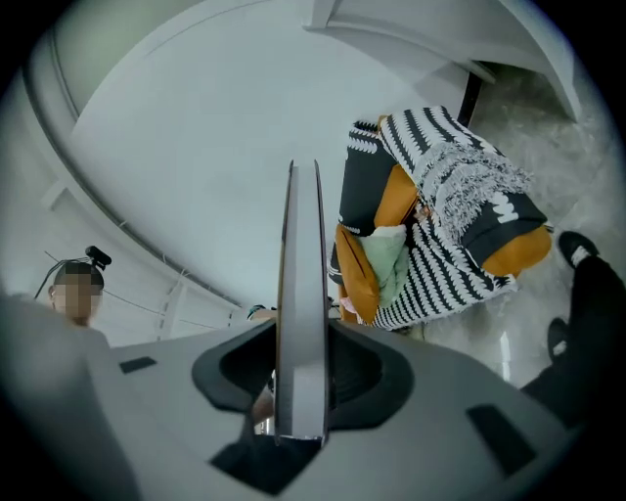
**Tell me how far into the scene the surface at (323,155) sits, measured from the camera. Give it in inches. Return JSON.**
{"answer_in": 24.7}

**distance from camera to the surface at (261,163) (inches)? Return JSON.**
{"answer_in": 26.2}

**Is the gap between the camera and the surface at (225,254) smaller than 30 inches? Return JSON.**
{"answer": false}

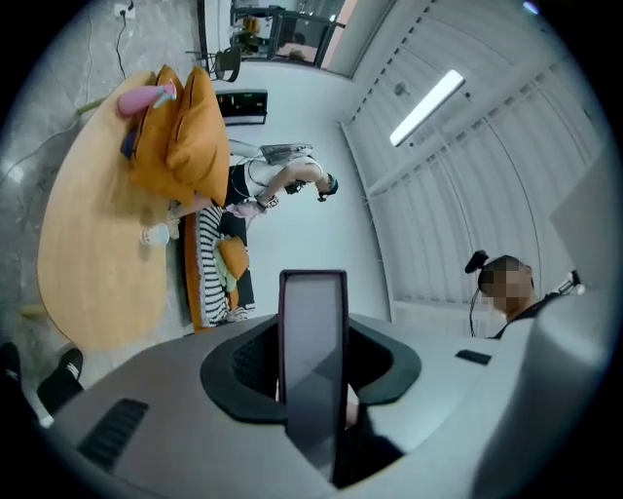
**Tell me how far into the scene the surface at (360,204) sits, measured from the camera. Give it in inches. Return JSON.**
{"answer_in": 98.6}

**distance from camera to the surface at (294,239) (inches)? Return JSON.**
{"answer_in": 80.6}

**Is the gap between the camera and the surface at (358,185) smaller than 200 inches? Return JSON.**
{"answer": true}

